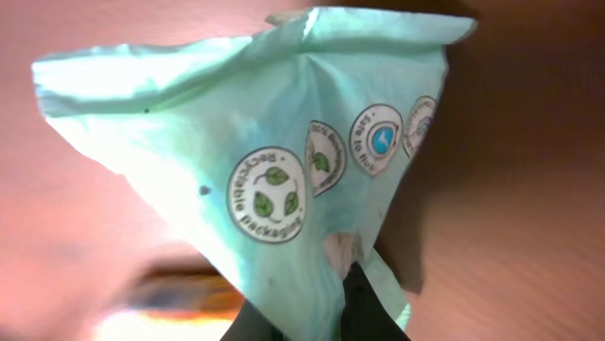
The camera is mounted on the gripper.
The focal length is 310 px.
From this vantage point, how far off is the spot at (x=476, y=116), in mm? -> 91
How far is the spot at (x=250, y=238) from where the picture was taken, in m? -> 0.062
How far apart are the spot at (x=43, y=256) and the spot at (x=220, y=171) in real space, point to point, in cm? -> 16.8
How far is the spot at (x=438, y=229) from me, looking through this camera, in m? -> 0.110
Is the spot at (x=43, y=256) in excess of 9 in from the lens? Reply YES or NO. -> NO
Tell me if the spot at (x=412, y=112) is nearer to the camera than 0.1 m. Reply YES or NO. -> YES
